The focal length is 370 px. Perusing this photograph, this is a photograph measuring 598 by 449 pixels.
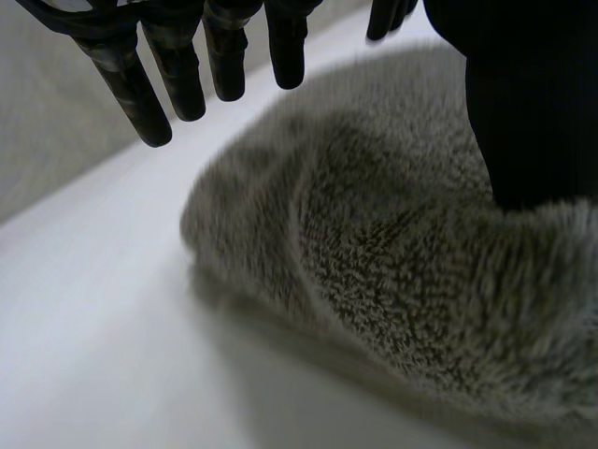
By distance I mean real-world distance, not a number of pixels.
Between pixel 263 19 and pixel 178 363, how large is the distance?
70.7 cm

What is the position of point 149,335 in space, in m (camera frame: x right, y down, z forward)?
(-0.083, 0.060, 0.203)

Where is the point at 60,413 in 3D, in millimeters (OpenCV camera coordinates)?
(-119, 93, 181)

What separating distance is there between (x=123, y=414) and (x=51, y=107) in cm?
54.1

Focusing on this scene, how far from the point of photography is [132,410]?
6.71 inches

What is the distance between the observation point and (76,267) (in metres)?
0.302

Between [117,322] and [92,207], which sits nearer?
[117,322]

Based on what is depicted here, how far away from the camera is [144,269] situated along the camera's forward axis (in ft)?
0.845

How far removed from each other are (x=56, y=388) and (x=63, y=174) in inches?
18.84

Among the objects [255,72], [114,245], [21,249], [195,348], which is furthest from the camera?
[255,72]

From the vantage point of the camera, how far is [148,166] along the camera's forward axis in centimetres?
46.5

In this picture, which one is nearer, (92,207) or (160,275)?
(160,275)

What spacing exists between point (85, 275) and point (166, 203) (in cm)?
9.1

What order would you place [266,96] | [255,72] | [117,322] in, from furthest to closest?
[255,72] → [266,96] → [117,322]

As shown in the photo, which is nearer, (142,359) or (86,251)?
(142,359)

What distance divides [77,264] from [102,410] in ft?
0.559

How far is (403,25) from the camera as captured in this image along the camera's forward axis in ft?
1.721

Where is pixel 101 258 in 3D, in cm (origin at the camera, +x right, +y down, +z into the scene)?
(-16.3, 2.5, 29.9)

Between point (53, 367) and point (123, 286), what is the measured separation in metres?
0.061

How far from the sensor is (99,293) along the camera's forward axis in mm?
255

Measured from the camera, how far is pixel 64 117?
555 mm

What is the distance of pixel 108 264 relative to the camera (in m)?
0.284

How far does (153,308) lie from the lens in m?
0.220
